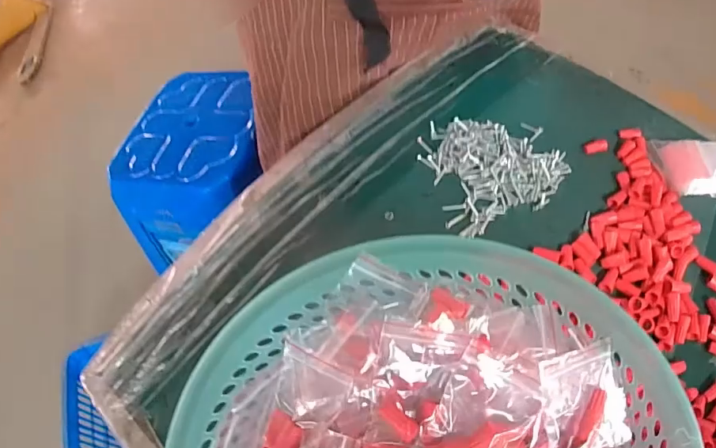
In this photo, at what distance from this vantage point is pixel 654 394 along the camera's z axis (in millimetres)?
203

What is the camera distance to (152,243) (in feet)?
2.790

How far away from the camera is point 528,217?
38.1 cm

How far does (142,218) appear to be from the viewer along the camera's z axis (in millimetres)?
800

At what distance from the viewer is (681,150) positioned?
1.297 feet

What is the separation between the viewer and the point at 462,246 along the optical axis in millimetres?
261

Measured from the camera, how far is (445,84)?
48.5cm

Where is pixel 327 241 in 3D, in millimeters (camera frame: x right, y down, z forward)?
(-24, 14, 389)

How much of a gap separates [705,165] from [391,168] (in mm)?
300

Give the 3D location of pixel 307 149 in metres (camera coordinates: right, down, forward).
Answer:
(-0.049, -0.071, 0.455)

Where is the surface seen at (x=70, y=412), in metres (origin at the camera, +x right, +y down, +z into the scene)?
(-0.568, 0.312, 0.759)

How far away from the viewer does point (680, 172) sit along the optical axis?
1.249 feet

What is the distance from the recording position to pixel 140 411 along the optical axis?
0.327 meters

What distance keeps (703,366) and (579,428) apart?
0.165 meters
